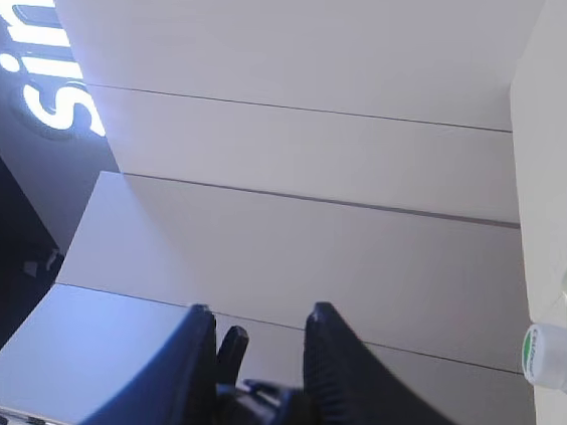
What's the planar correction from the current tool axis to the white cap at [552, 350]? Roughly is fine.
Answer:
Right by 0.15 m, then down by 0.09 m
Along the direction of approach, how far does the white cap at [552, 350] lie ahead of the tips? Roughly is fine.
Answer:
0.10 m
